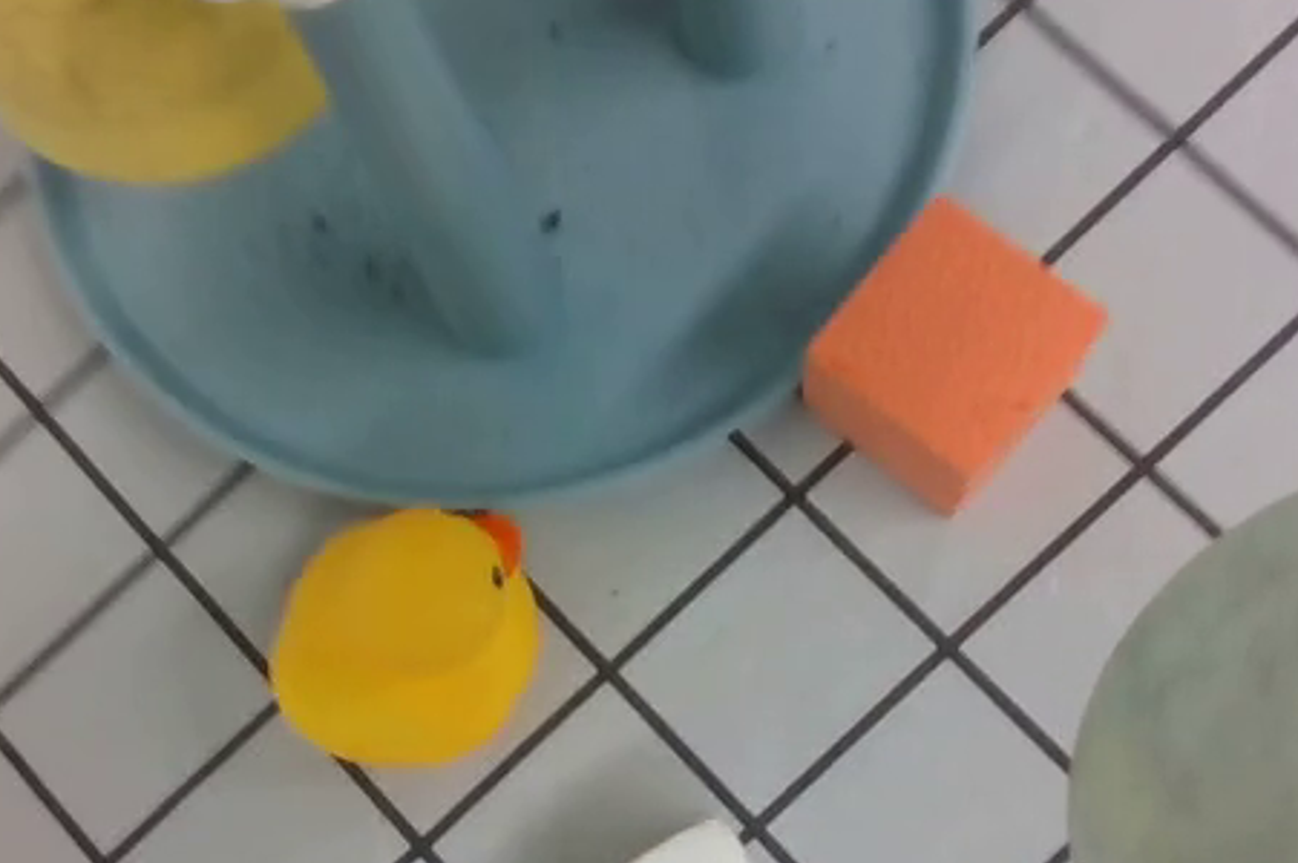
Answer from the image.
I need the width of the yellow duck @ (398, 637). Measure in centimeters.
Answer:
4.8 cm.
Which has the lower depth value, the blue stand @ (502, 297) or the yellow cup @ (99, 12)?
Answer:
The yellow cup.
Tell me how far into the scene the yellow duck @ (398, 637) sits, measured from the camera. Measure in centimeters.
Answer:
30.1 cm.
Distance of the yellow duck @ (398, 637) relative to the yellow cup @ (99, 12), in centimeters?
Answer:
11.1 cm.
